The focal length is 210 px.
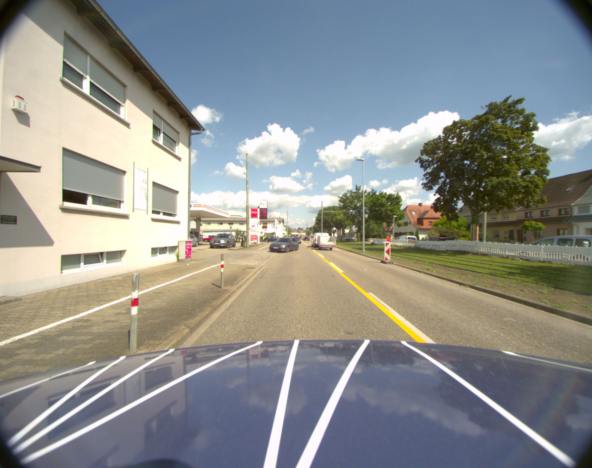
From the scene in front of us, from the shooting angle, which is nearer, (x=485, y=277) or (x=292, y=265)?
(x=485, y=277)

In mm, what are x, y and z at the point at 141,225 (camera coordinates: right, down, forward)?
(-5965, -412, 7950)

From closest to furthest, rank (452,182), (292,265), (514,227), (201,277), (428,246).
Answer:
(201,277) → (292,265) → (452,182) → (428,246) → (514,227)

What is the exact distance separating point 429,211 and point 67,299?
201ft

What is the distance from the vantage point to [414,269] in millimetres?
9948

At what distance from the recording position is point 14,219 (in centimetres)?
440

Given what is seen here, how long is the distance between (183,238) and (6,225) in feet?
22.0

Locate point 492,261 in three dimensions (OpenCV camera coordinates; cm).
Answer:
(1305, 166, 1389)

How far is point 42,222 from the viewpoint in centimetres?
488

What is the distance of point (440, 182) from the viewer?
852 inches

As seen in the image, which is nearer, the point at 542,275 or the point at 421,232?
the point at 542,275

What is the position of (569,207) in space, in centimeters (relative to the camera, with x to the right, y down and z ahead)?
(3324, -351, 2534)

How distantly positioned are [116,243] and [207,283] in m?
3.30

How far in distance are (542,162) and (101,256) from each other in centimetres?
2691

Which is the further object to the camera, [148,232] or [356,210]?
[356,210]

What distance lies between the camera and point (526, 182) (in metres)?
14.6

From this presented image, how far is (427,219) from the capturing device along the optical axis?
5053 cm

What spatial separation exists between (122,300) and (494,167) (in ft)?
71.1

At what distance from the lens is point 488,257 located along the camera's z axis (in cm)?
1523

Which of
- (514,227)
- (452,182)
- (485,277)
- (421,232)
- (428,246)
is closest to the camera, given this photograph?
(485,277)

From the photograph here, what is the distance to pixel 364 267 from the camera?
1032 cm

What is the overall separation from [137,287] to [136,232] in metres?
2.59

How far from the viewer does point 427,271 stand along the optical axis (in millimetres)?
9513
